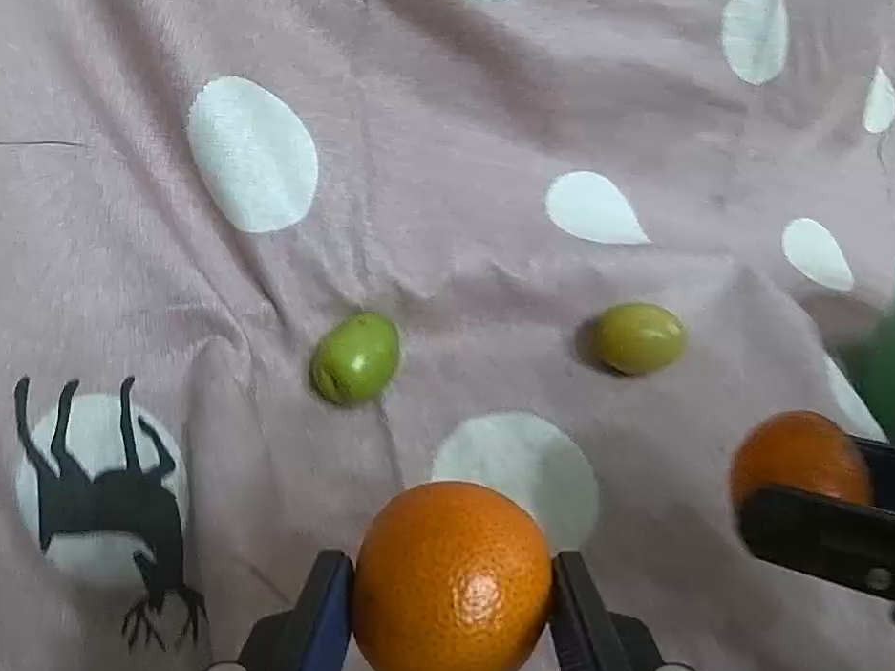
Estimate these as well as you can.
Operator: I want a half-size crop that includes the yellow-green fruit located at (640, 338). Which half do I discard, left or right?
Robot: left
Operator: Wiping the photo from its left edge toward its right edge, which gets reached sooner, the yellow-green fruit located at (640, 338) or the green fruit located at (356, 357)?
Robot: the green fruit
